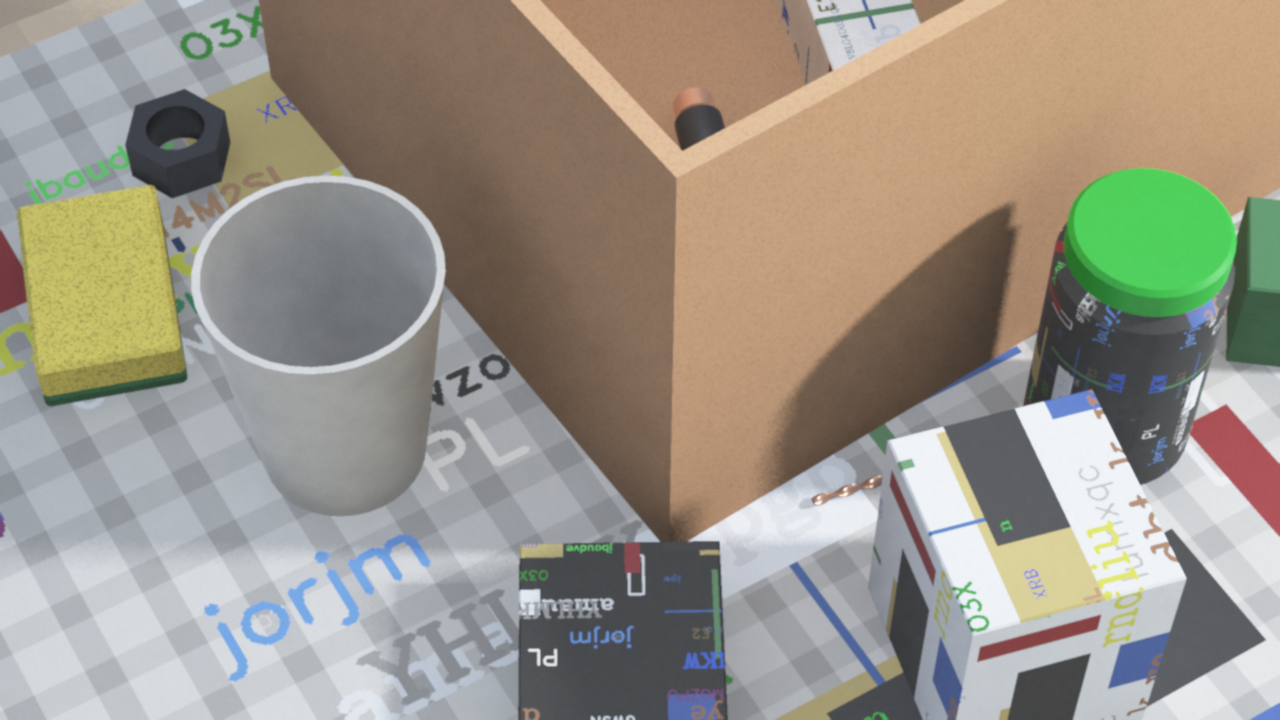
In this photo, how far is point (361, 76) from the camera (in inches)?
41.74

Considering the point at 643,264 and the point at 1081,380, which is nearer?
the point at 643,264

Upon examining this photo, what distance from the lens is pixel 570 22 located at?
118.3 centimetres

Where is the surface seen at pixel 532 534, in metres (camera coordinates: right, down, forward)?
(-0.041, 0.067, 1.025)

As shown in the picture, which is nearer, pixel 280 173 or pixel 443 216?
pixel 443 216

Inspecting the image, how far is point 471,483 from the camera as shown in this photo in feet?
3.409

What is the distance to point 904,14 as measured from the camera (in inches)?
44.20

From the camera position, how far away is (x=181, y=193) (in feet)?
3.691

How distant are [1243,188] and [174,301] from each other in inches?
17.43

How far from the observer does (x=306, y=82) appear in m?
1.126

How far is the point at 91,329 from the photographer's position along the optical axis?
105.3 centimetres

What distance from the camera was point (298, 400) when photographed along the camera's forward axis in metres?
0.950

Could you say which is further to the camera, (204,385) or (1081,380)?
(204,385)

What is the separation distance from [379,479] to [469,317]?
0.103 m

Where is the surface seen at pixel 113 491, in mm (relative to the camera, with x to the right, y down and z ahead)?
(-205, 51, 1036)

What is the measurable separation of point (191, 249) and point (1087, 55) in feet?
1.267

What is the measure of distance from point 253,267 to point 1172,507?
1.197 ft
